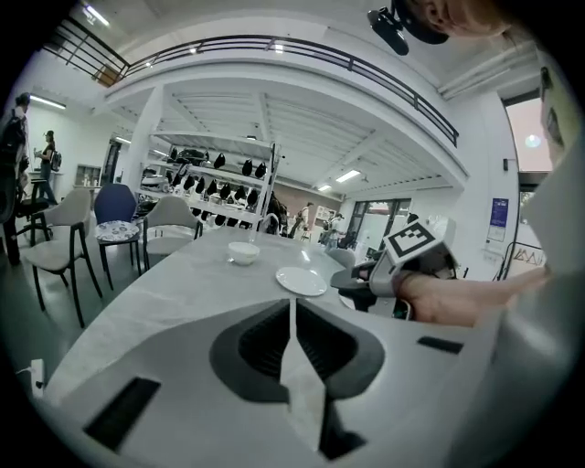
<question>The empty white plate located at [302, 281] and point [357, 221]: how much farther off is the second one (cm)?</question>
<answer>439.0 centimetres.</answer>
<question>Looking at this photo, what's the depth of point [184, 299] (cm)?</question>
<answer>19.9 centimetres.</answer>
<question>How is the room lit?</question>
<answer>The room is brightly lit, with ceiling lights on and some daylight coming through the windows.</answer>
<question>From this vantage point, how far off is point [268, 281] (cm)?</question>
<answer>35.9 centimetres.</answer>
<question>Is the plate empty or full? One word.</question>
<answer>Empty</answer>
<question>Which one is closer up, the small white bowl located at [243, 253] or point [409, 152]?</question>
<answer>The small white bowl located at [243, 253].</answer>
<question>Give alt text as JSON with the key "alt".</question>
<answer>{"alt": "Fisheye view from a gripper over a table with a white bowl and plate, in a large room with chairs, shelves and an upper balcony"}</answer>
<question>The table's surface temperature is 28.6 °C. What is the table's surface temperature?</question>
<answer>The table's surface temperature is 28.6 °C.</answer>
